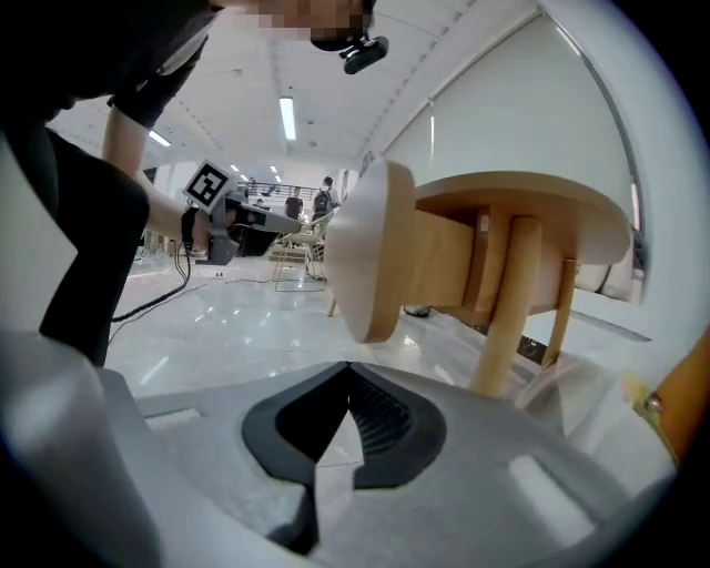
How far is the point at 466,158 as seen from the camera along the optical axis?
40.70 inches

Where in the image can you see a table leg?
[505,323]

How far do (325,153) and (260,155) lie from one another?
140.4 cm

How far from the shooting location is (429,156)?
142.2 cm

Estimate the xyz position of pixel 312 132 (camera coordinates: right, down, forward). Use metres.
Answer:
(-0.712, -2.646, 2.294)

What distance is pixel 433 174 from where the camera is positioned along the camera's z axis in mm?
1425

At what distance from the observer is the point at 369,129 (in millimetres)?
2221

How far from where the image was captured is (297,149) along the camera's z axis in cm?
270.6

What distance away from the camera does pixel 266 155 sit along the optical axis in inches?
110.11

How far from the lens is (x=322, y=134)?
236.3 centimetres

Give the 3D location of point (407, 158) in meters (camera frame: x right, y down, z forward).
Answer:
(0.688, -1.603, 1.782)

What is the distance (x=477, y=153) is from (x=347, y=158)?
2.885 metres

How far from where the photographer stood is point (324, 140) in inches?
98.56
